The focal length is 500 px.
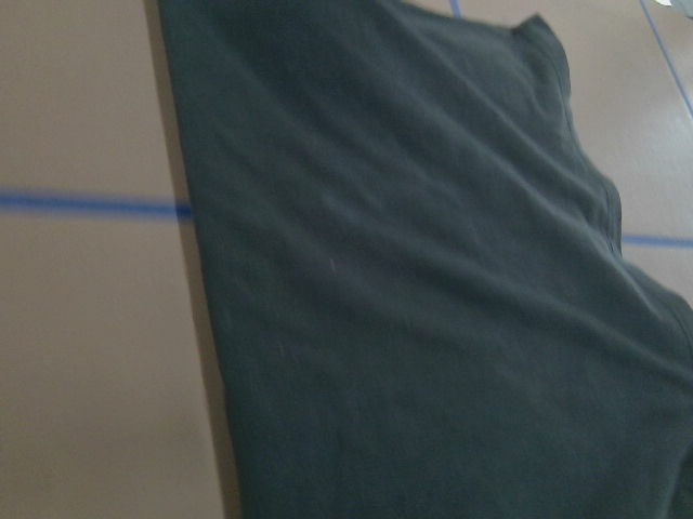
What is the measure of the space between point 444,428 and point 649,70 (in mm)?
568

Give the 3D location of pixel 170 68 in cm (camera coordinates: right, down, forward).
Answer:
(-9.5, -10.5, 27.2)

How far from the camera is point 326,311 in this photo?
25.9 centimetres

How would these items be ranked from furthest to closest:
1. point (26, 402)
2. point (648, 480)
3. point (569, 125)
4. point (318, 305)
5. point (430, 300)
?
point (569, 125) → point (648, 480) → point (430, 300) → point (318, 305) → point (26, 402)

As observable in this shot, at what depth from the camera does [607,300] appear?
0.385 metres

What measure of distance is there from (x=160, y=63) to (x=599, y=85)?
0.453m

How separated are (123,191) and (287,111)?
0.367 ft

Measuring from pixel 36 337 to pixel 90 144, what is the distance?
0.311 ft

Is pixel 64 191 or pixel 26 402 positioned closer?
pixel 26 402

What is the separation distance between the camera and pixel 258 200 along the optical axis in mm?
270

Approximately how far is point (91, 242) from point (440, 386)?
0.620 ft

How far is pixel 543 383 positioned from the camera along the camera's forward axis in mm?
318

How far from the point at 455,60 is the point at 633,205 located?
0.724ft

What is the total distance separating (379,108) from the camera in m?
0.343

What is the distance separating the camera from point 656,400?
37.3 centimetres

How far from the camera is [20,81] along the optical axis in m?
0.233

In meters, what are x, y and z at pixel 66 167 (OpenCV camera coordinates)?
(-0.128, -0.044, 0.229)

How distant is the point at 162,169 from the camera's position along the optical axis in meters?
0.252

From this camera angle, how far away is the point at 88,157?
23.6 centimetres

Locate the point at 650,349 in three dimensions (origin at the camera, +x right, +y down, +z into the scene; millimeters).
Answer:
(236, 68, 391)

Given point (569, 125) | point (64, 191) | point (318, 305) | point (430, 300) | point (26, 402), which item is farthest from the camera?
point (569, 125)

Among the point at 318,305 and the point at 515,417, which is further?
the point at 515,417
